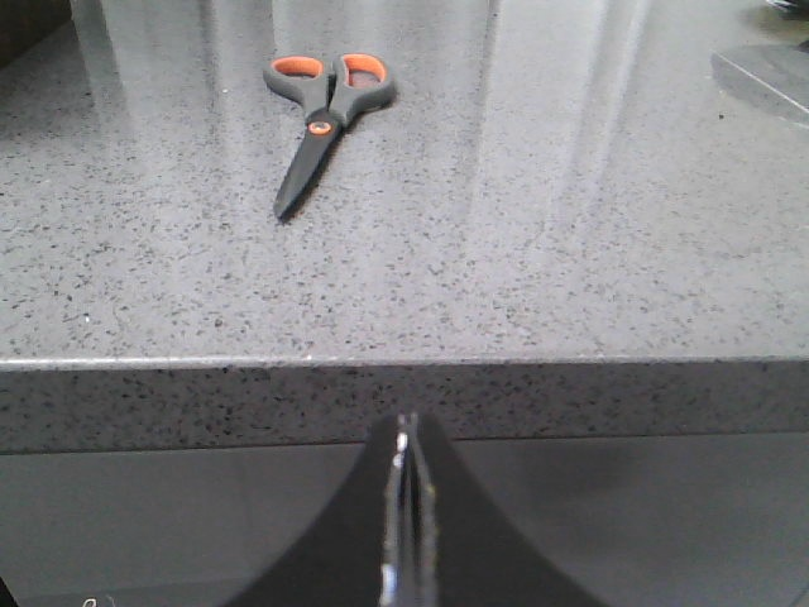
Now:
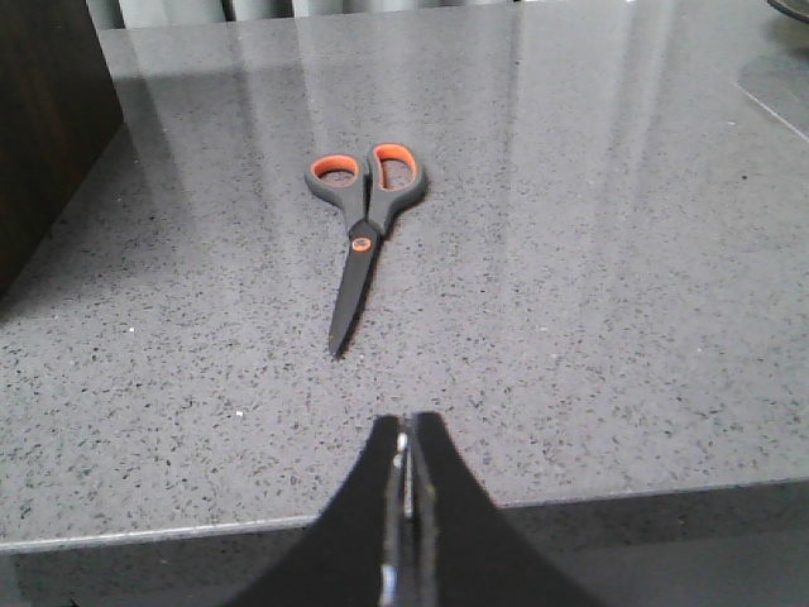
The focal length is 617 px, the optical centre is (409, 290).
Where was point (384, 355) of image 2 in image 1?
[336, 225]
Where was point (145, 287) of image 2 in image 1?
[70, 148]
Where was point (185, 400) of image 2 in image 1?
[99, 245]
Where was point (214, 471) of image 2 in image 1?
[123, 308]
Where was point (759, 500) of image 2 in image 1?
[739, 380]
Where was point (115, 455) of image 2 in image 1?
[7, 287]
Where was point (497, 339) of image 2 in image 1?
[462, 221]
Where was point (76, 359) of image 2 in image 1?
out of view
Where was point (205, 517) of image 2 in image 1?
[106, 350]
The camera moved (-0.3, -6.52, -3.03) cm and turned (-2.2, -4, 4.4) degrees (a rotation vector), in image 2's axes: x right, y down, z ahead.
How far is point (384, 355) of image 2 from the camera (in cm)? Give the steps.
In image 1: (336, 225)
Lens distortion: small
Corrected for the turn = (336, 225) rotated by (2.2, 4, -4.4) degrees = (373, 206)
Shift in y = 206 - 355 = -149 px
Pixels from centre = 206 - 290 = -84 px
Depth = (focal length * move down - pixels from centre * move ahead) / shift = (617 * (-6.52) - (-84) * (-3.03)) / (-149) = (-4022.84 - 254.52) / (-149) = -4277.36 / (-149) = 28.7 cm
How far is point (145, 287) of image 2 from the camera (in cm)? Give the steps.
In image 1: (70, 148)
Lens distortion: small
Corrected for the turn = (70, 148) rotated by (2.2, 4, -4.4) degrees = (111, 153)
Shift in y = 153 - 287 = -134 px
Pixels from centre = 153 - 290 = -137 px
Depth = (focal length * move down - pixels from centre * move ahead) / shift = (617 * (-6.52) - (-137) * (-3.03)) / (-134) = (-4022.84 - 415.11) / (-134) = -4437.95 / (-134) = 33.1 cm
